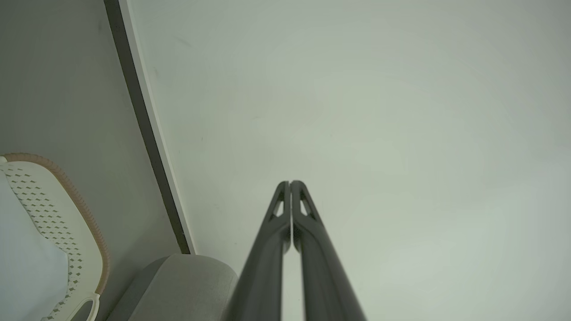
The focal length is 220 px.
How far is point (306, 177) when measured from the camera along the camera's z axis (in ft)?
2.473

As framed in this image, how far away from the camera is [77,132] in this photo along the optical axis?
0.484 metres

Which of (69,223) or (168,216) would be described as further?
(168,216)

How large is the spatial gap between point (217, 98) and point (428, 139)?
65.1cm

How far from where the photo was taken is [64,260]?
393mm

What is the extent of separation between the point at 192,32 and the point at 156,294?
2.338 feet

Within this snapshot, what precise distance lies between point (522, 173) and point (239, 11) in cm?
101.4

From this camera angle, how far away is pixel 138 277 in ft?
2.154

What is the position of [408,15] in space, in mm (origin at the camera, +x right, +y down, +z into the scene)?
(302, -386, 519)

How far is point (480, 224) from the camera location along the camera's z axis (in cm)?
81.8

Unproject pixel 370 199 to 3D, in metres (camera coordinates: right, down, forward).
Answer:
(0.303, 0.103, 0.786)

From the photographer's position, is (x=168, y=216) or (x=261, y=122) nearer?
(x=261, y=122)

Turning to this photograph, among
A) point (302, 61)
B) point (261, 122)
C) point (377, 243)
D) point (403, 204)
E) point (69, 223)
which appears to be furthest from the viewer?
point (377, 243)

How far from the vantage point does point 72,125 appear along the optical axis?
1.535 ft

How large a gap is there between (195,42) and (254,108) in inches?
8.96

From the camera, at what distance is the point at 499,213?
785 mm

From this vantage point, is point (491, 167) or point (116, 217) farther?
point (491, 167)

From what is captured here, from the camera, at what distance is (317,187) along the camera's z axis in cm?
77.2

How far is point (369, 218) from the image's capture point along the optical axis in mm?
829

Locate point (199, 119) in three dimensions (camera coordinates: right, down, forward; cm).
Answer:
(-26.9, -16.0, 66.8)

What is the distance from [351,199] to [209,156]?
1.713 feet

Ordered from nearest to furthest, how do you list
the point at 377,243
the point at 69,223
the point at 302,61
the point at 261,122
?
the point at 69,223, the point at 302,61, the point at 261,122, the point at 377,243

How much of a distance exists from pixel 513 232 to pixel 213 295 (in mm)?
1146
